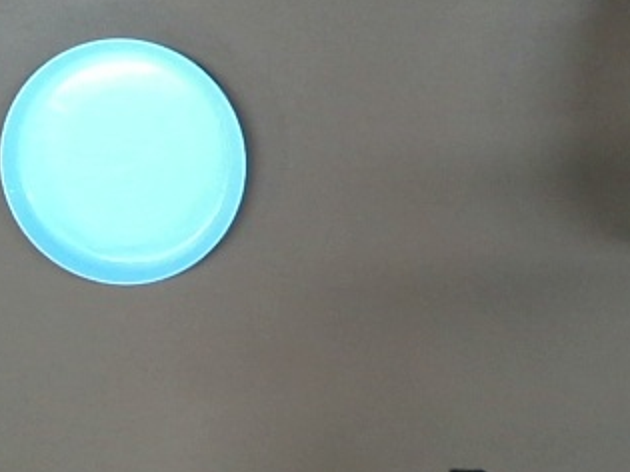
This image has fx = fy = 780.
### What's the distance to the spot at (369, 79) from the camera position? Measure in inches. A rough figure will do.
It's about 23 in away.

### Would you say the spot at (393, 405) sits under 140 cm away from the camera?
yes

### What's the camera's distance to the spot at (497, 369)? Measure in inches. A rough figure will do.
Roughly 25 in.

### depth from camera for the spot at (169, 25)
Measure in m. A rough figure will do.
Roughly 0.57 m.

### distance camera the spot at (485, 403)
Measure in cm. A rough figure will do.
That's 65 cm.

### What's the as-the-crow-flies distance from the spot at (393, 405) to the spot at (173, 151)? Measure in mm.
approx 272 mm

